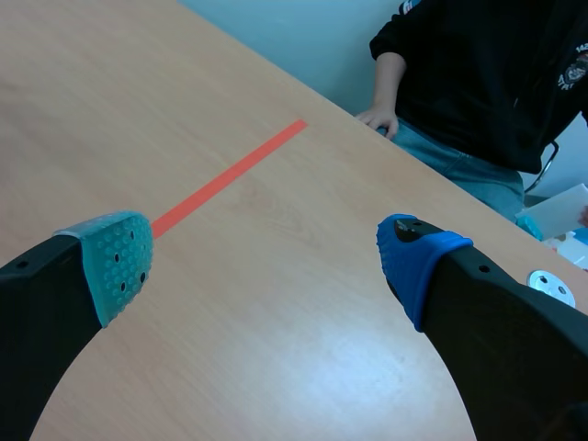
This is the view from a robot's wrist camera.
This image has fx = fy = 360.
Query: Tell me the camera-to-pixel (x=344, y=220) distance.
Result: Roughly 20.1 in.
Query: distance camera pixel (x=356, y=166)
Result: Roughly 22.9 in.
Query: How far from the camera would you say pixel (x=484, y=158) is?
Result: Roughly 33.3 in.
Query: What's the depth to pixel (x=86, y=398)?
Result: Roughly 12.4 in.
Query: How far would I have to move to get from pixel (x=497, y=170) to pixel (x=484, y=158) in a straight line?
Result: Roughly 2.1 in.
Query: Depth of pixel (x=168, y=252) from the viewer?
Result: Roughly 16.2 in.
